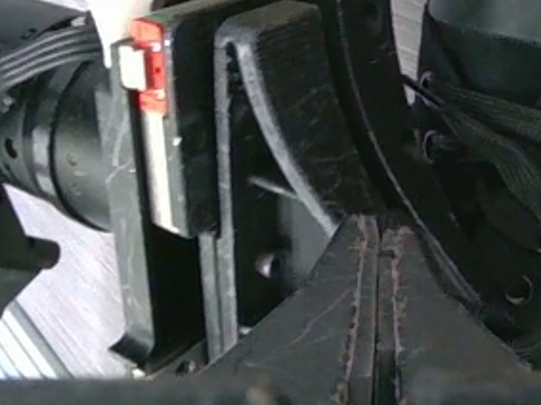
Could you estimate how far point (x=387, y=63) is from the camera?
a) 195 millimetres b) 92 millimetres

a

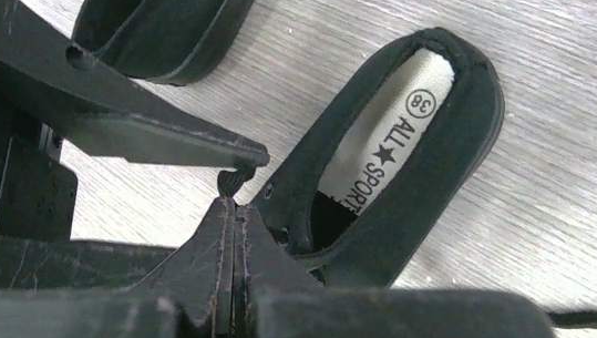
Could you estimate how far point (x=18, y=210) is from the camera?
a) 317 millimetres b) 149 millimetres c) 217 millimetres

b

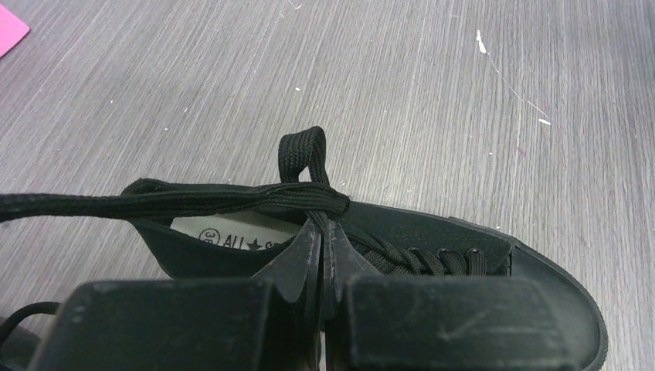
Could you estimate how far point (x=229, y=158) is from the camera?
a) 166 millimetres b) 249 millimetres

b

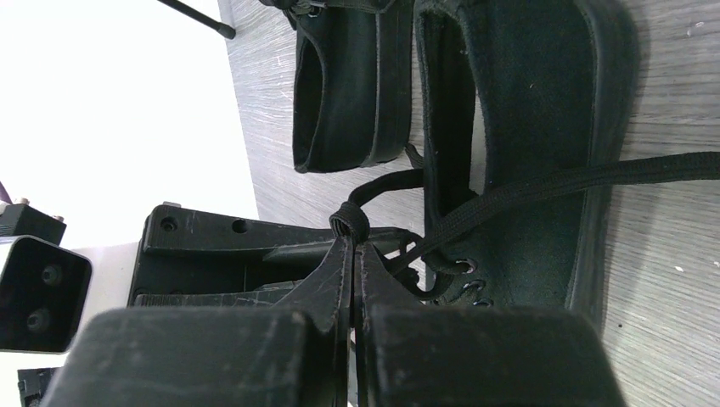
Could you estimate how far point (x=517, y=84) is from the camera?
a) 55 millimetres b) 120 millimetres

b

